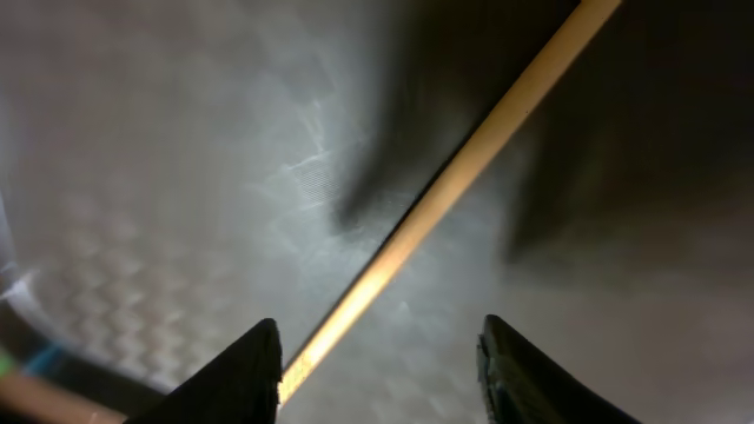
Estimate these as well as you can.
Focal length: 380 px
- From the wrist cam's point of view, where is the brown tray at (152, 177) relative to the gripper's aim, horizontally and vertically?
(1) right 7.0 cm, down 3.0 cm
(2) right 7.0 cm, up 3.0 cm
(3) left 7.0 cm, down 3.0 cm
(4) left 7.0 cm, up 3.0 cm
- 4
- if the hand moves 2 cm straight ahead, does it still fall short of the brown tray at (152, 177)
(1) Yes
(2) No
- 1
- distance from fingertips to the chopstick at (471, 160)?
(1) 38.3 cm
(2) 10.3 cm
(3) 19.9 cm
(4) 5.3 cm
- 4
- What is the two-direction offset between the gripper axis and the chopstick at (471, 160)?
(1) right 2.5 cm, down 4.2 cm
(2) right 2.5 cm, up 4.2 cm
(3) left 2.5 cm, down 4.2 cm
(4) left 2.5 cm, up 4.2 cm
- 2
